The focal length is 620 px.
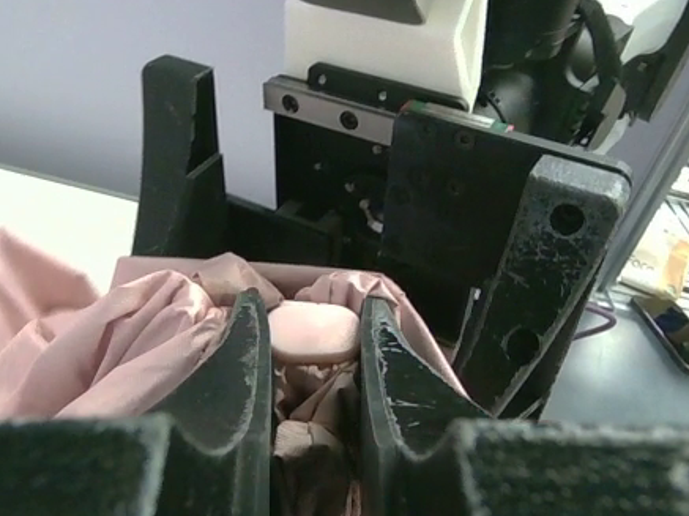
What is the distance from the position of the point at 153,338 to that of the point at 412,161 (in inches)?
3.21

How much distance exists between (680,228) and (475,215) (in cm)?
114.7

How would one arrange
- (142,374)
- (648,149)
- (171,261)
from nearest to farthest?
(142,374)
(171,261)
(648,149)

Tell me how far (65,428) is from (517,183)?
0.449 ft

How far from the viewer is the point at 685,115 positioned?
2.426 ft

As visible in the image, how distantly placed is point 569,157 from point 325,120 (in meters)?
0.073

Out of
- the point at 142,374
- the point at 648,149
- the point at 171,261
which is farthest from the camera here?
the point at 648,149

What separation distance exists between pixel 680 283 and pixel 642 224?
0.445 feet

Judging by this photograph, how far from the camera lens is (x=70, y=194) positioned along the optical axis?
784mm

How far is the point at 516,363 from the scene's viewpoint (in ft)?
0.498

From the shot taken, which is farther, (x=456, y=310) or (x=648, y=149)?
(x=648, y=149)

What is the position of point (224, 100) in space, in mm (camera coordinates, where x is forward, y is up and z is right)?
(793, 208, -157)

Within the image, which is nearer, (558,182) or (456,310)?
(558,182)

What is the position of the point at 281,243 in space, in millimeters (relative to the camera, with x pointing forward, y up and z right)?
(206, 5, -21)

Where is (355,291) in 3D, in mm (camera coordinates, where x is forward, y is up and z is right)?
(146, -7, 3)

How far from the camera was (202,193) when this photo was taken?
0.188 meters

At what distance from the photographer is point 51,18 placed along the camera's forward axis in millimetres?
749

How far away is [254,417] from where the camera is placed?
7.8cm

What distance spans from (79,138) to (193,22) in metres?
0.238

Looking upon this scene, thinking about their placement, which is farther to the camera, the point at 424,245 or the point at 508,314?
the point at 424,245

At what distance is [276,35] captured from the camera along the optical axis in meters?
0.744

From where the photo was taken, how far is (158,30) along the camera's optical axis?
74.9cm

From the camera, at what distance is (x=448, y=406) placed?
0.083 meters
